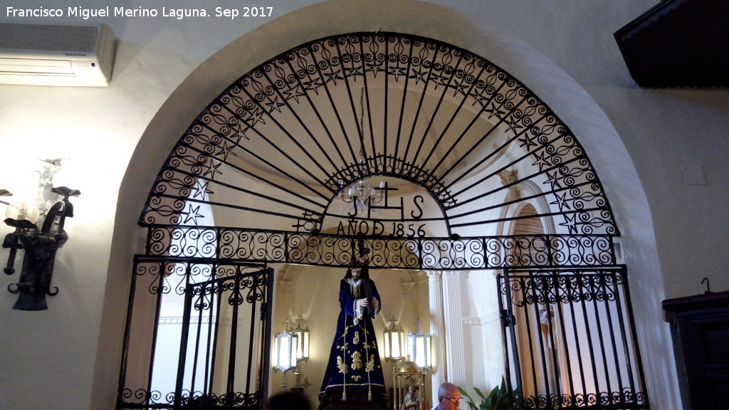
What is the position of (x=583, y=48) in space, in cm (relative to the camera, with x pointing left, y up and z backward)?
(-178, 127, -445)

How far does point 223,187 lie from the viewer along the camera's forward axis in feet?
28.6

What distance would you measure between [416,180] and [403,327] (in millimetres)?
8278

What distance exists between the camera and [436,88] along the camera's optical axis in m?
5.61

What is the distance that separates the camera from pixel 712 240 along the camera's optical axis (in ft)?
13.6

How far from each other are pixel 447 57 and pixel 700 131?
2.16 meters

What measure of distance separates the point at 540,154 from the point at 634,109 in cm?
89

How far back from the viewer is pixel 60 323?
3.53m

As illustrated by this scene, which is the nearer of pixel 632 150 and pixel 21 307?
pixel 21 307

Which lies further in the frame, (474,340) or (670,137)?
(474,340)

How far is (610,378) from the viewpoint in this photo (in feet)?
16.5

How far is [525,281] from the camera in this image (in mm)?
4672

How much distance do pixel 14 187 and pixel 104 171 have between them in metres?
0.57

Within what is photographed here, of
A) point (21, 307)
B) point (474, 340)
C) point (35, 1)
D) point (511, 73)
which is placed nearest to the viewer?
point (21, 307)

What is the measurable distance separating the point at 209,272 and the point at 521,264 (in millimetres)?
2729

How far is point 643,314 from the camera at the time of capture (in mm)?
4246

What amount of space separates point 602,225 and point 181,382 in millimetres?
3604

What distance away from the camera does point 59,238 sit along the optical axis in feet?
11.9

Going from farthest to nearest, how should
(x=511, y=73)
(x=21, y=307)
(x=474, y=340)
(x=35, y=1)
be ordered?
(x=474, y=340), (x=511, y=73), (x=35, y=1), (x=21, y=307)

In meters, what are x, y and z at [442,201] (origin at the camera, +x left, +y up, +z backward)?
(-0.67, 0.03, -4.75)

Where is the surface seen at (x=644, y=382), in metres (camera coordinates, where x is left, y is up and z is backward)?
(-2.14, -1.36, -4.19)

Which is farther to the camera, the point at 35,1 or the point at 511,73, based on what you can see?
the point at 511,73

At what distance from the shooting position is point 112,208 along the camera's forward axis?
3.79 meters
